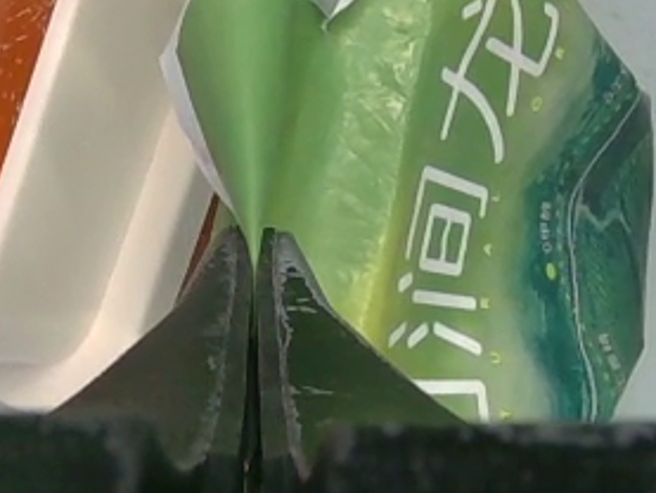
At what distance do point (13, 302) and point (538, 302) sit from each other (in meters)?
0.182

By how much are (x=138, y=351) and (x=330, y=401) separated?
2.3 cm

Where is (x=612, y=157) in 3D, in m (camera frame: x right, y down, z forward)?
(0.092, -0.029, 0.304)

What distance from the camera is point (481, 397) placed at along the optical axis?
241 millimetres

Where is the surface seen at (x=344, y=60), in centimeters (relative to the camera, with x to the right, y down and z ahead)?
(0.3, -3.8, 18.7)

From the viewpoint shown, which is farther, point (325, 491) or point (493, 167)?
point (493, 167)

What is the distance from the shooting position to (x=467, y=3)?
21.2cm

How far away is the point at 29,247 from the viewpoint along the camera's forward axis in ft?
1.070

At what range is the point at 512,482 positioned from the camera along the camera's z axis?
3.5 centimetres

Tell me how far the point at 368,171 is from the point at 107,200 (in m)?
0.182

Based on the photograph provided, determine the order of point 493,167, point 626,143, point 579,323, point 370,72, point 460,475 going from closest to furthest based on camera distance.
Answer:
point 460,475 → point 370,72 → point 493,167 → point 579,323 → point 626,143

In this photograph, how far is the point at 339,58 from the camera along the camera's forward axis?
187mm

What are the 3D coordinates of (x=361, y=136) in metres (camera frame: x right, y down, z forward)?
(0.007, -0.023, 0.191)

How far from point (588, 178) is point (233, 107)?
0.541ft

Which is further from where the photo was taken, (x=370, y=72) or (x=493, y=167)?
(x=493, y=167)

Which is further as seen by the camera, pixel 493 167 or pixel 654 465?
pixel 493 167

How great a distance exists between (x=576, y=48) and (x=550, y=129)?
0.085 feet

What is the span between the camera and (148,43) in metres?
0.342

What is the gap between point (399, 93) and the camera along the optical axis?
0.639 feet

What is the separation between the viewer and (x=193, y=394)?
3.40 inches

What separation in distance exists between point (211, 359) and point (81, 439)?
60 mm

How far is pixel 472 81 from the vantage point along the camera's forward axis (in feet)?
0.722

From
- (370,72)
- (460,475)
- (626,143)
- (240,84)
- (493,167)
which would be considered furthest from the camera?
(626,143)
